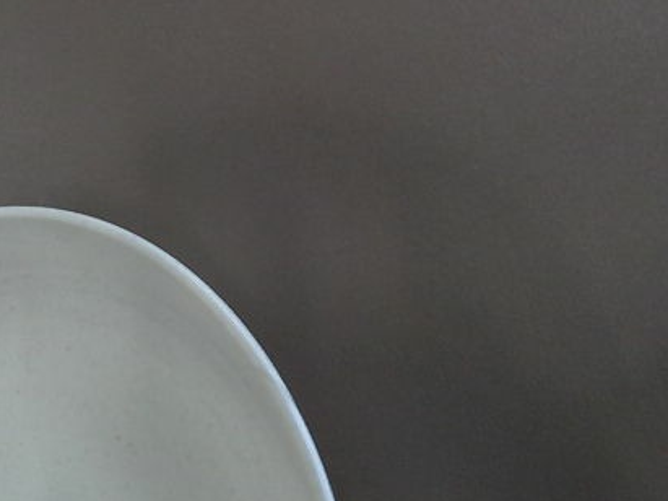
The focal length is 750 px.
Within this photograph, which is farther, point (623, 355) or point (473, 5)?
point (473, 5)

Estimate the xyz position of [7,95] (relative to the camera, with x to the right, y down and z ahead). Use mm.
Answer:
(-117, -55, 260)

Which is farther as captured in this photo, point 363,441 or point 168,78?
point 168,78

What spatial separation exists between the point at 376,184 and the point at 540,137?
0.044 metres

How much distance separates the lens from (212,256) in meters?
0.220

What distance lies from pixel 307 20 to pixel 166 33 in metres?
0.050

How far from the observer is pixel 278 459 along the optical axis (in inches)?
7.30

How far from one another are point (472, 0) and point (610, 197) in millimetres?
66

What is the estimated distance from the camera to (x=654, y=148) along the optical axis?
185mm

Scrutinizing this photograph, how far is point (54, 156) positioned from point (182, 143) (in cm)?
5.0

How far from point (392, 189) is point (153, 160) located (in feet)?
0.259

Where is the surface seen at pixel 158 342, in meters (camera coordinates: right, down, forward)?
(-0.047, 0.025, 0.201)

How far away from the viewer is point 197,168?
8.96 inches

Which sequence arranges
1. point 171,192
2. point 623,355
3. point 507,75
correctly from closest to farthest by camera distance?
point 623,355 → point 507,75 → point 171,192

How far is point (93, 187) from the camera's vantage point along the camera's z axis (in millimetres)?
239

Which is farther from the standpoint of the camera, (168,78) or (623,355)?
(168,78)

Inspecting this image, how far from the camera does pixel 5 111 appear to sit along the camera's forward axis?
0.258 metres

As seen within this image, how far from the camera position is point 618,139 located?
0.618 ft

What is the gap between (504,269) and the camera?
0.629 feet

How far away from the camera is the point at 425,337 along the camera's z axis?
195 millimetres

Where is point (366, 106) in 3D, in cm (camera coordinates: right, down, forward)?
(0.9, -4.1, 21.2)

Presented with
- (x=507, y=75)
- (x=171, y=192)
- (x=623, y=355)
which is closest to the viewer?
(x=623, y=355)

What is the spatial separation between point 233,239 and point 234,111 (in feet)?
0.132
